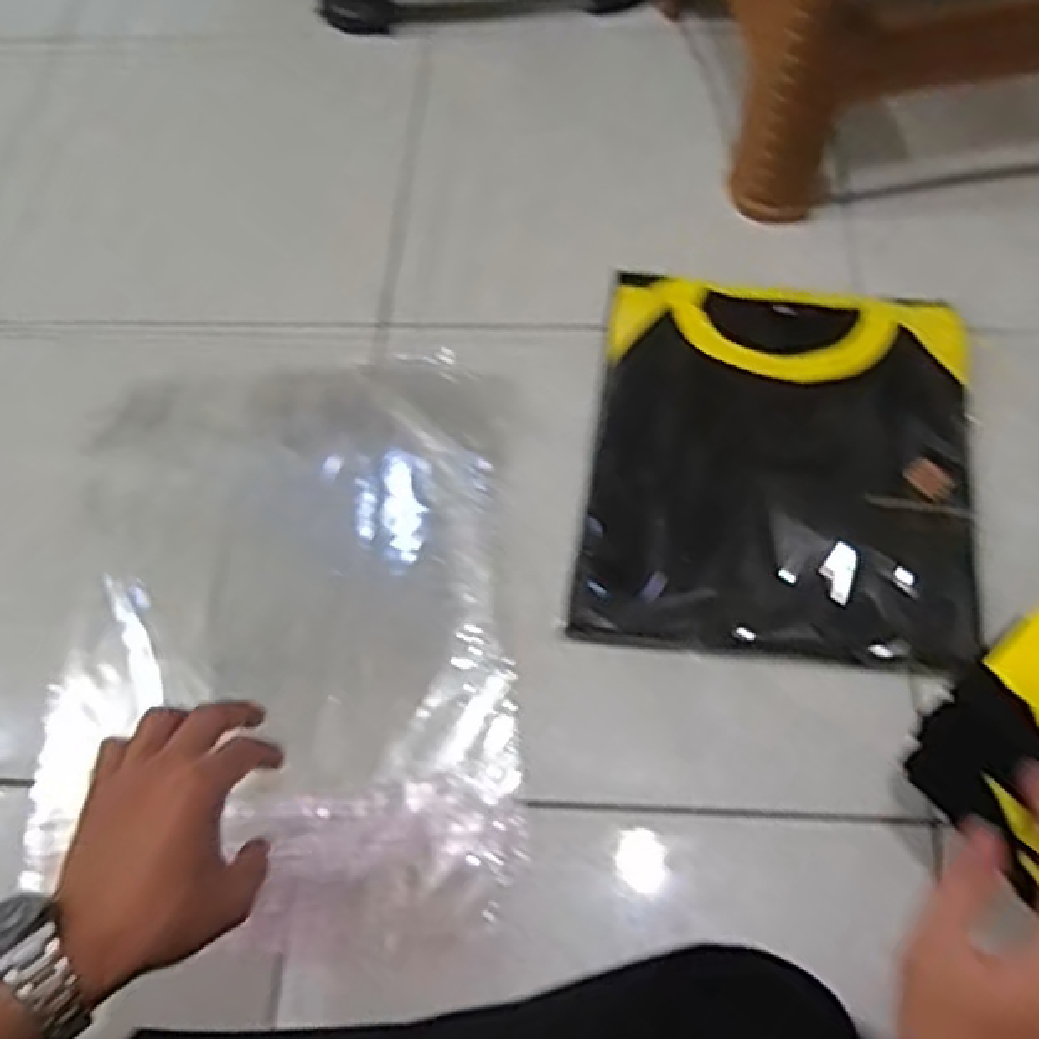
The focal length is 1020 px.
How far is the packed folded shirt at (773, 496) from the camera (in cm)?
76.3
